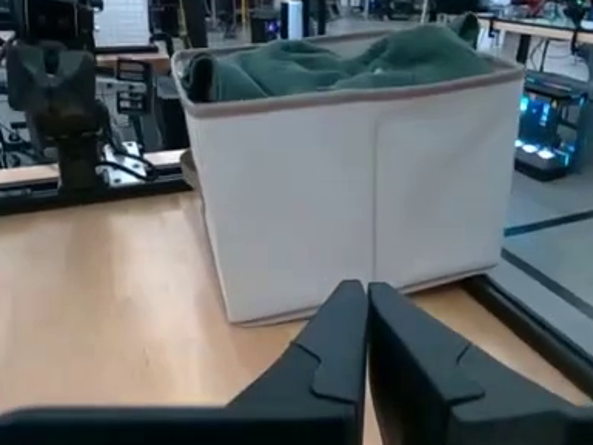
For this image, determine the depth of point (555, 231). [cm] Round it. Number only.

284

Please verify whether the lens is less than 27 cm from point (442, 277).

no

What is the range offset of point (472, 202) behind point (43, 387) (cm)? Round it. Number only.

7

